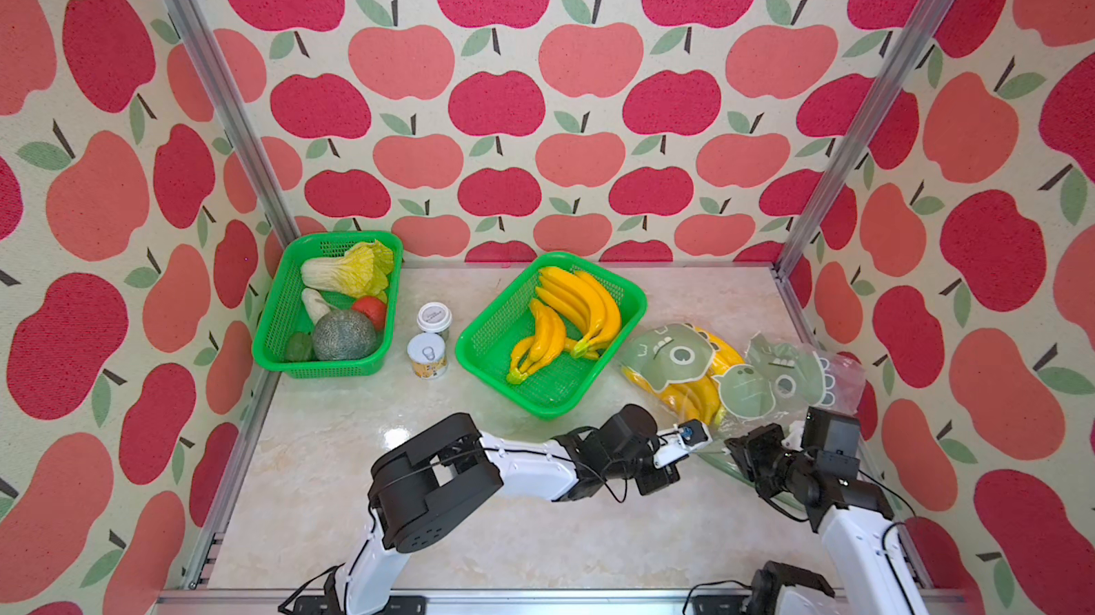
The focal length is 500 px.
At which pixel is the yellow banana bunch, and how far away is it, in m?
(585, 301), 1.043 m
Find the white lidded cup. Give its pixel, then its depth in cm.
(432, 316), 104.7 cm
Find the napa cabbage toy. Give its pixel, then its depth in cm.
(362, 270), 108.6 cm
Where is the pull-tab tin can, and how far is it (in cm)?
(427, 351), 100.8 cm
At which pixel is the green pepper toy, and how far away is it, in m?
(300, 344), 1.015 m
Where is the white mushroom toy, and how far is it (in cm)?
(315, 306), 110.1 cm
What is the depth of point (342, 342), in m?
0.962
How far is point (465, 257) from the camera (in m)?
1.263
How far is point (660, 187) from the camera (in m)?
1.117
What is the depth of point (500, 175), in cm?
109.2
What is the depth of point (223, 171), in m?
0.946
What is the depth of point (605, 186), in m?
1.118
